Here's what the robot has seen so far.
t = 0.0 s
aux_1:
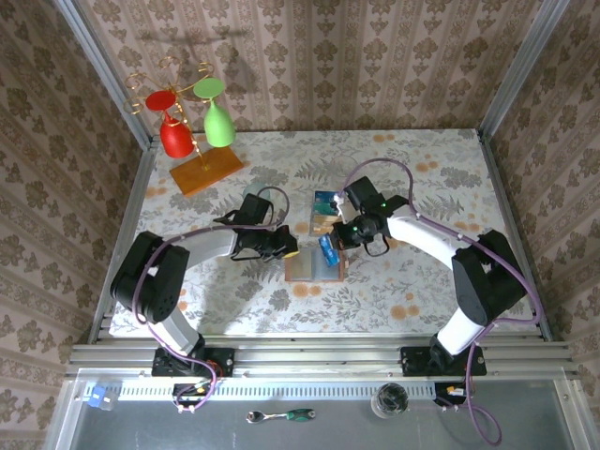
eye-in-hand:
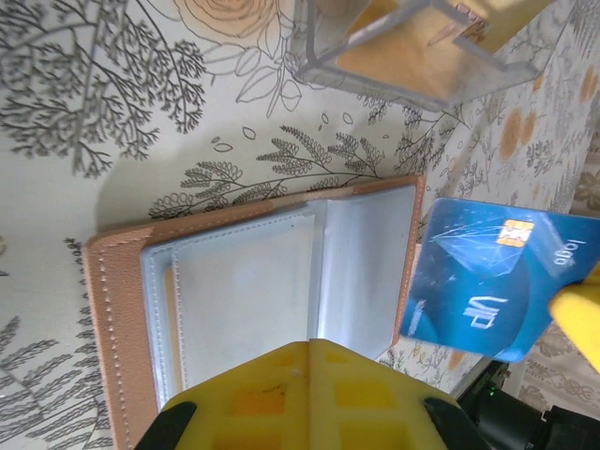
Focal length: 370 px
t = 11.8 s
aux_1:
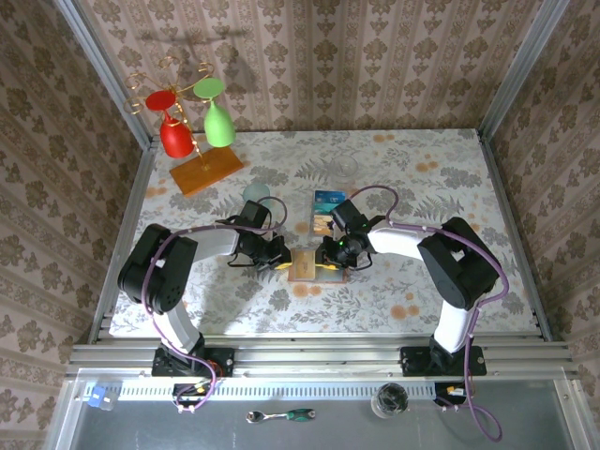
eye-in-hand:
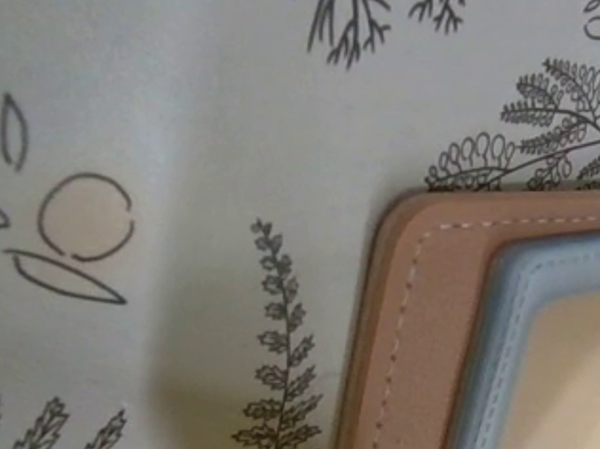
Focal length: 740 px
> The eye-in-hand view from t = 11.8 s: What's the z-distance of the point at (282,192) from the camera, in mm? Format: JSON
{"answer_mm": 68}
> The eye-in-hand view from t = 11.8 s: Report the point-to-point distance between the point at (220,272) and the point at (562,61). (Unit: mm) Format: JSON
{"answer_mm": 46}
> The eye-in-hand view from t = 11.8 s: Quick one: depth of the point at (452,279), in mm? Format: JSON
{"answer_mm": 80}
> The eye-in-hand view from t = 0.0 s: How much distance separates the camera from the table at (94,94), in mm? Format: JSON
{"answer_mm": 83}
